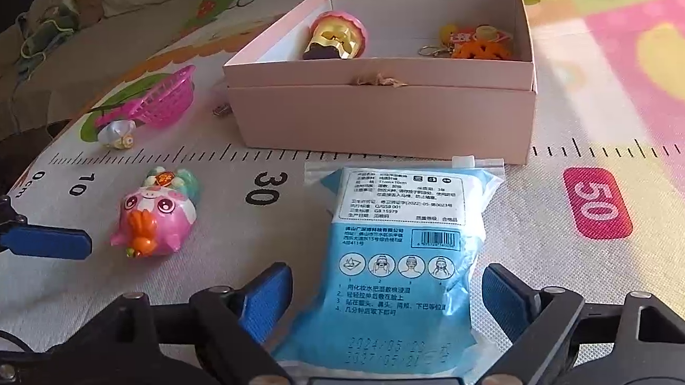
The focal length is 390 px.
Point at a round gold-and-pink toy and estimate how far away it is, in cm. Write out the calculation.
Position in the image: (336, 36)
Opposite edges: (310, 36), (365, 35)
Apparent size = √((365 − 310)² + (36 − 35)²) = 55 px
True size ≈ 4.9 cm
Distance = focal length × true size / apparent size = 390 × 4.9 / 55 = 34.7 cm
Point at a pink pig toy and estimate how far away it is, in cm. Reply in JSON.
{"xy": [156, 215], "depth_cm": 19.2}
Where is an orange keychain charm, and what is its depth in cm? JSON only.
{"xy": [479, 44], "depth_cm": 30.6}
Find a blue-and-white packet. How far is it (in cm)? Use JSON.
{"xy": [402, 257], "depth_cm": 12.2}
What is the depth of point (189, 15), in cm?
92.9
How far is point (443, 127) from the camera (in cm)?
22.8
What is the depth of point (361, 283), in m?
0.118
